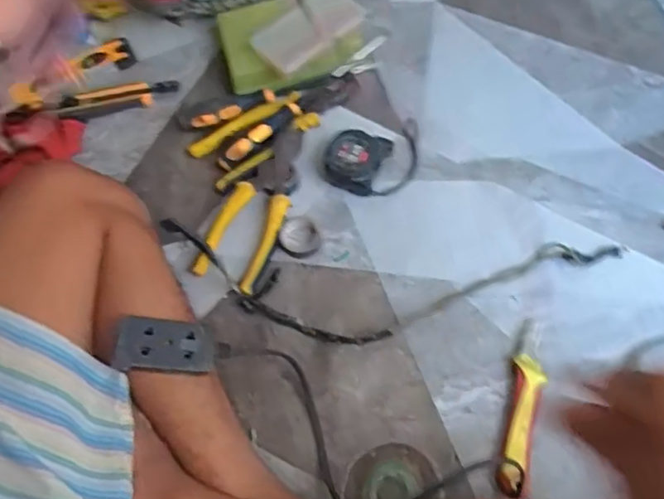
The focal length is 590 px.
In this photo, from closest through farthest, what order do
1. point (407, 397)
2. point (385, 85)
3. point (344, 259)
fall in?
point (407, 397) → point (344, 259) → point (385, 85)

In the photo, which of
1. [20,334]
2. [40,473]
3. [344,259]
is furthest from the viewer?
[344,259]

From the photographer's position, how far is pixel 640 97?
27.54 inches

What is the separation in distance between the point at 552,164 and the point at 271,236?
333mm

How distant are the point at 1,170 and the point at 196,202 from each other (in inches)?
7.74

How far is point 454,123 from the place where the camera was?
0.721 m

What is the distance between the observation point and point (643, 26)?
749 millimetres

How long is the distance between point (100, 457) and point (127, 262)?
7.11 inches

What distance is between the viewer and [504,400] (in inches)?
22.20

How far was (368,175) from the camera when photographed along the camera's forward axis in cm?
65.9

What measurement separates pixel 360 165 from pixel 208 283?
0.686 feet

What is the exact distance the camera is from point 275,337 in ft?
2.067

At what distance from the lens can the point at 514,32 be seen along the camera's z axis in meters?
0.757

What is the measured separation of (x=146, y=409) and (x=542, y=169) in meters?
0.481

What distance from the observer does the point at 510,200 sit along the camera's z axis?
651 millimetres

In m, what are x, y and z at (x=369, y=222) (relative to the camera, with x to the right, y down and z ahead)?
(0.044, -0.030, 0.669)

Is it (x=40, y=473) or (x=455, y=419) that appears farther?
(x=455, y=419)

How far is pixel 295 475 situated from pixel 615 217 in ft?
1.423

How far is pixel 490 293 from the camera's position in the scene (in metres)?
0.607

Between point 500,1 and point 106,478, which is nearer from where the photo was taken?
point 106,478

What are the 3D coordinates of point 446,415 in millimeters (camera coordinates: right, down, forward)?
(112, 162, 561)

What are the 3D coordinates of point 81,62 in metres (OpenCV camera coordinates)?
(-0.310, -0.234, 0.791)
